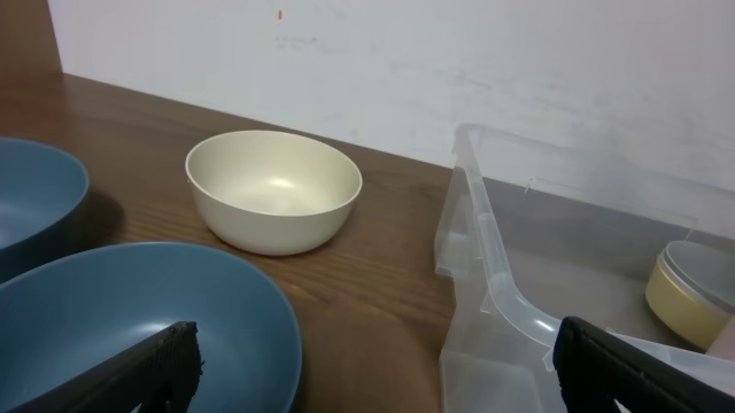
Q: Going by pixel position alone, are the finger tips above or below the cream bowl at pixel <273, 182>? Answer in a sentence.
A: The finger tips appear below the cream bowl at pixel <273, 182> in the photo.
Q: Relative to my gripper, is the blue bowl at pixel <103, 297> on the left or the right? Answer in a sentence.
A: To bring the tool in line with the blue bowl at pixel <103, 297>, nudge it left.
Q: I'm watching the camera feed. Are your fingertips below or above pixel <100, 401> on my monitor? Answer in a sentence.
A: In the photo, the fingertips are above pixel <100, 401>.
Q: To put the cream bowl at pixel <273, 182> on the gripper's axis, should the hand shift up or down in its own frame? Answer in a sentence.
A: In the gripper's own frame, pointing straight at the cream bowl at pixel <273, 182> requires the gripper to move down.
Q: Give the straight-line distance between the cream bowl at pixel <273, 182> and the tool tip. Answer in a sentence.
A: The Euclidean distance from the gripper fingertips to the cream bowl at pixel <273, 182> is 37.4 centimeters.
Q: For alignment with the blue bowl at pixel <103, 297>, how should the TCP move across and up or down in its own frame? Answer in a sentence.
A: In the end effector's frame, pointing the fingers straight at the blue bowl at pixel <103, 297> calls for a shift of 17.3 centimeters to the left and 8.6 centimeters down.
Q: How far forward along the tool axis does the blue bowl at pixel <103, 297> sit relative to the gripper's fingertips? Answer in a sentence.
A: The gripper's remaining advance to be level with the blue bowl at pixel <103, 297> is 11.8 centimeters.
